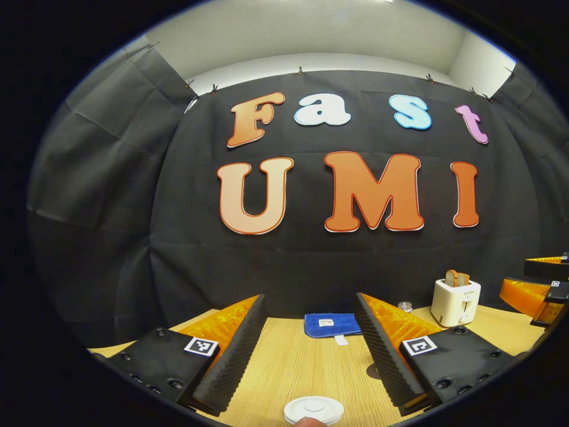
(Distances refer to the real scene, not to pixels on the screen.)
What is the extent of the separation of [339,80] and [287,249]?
0.970 metres

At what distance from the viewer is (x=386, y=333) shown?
74mm

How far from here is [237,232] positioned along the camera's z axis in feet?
2.225

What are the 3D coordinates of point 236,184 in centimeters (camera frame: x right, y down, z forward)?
(-18.5, -12.4, 70.5)

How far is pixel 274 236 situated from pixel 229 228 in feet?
0.578

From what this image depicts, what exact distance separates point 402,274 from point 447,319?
0.831 feet

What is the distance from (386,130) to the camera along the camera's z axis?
2.024 ft

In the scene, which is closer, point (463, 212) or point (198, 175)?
point (463, 212)

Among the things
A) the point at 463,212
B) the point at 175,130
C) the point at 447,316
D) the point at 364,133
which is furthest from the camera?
the point at 175,130

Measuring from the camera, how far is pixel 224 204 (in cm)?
70.2

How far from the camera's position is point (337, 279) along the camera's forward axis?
0.594 metres

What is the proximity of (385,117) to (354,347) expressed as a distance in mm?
977

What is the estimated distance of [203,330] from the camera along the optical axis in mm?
86

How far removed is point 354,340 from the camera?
0.429 meters

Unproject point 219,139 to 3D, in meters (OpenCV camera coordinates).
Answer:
(-0.312, -0.387, 0.788)

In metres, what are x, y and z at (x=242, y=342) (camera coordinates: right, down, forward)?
(-0.027, 0.083, 0.083)

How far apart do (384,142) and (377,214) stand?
335mm

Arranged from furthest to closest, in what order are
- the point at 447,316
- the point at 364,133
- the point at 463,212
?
the point at 364,133 → the point at 463,212 → the point at 447,316

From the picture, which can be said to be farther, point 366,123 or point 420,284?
point 366,123

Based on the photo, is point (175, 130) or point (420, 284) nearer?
point (420, 284)

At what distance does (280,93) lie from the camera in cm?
77.3

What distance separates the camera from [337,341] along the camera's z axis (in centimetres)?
43.9

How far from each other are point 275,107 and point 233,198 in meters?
0.522
